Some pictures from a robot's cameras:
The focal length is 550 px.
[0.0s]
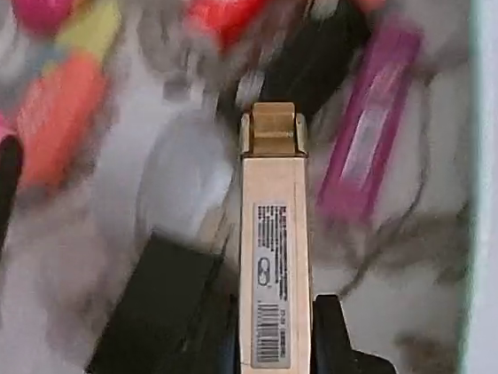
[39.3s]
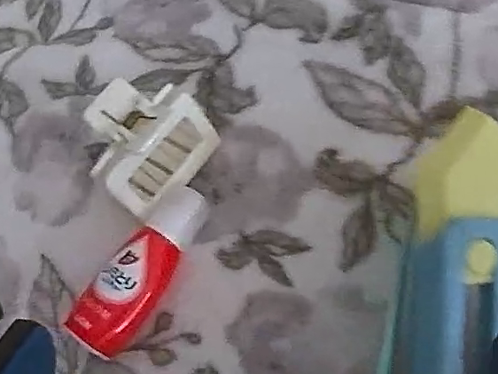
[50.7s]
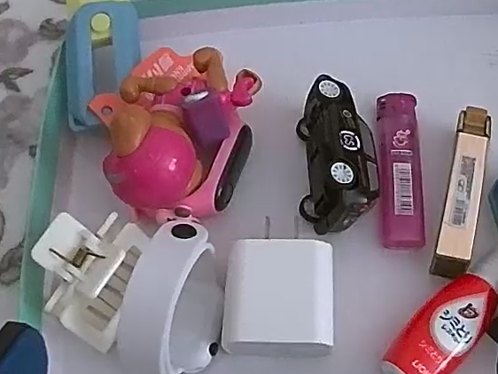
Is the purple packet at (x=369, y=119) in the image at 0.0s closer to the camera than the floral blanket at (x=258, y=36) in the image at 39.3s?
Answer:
yep
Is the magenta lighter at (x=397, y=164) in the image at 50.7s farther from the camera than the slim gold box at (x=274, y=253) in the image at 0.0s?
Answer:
yep
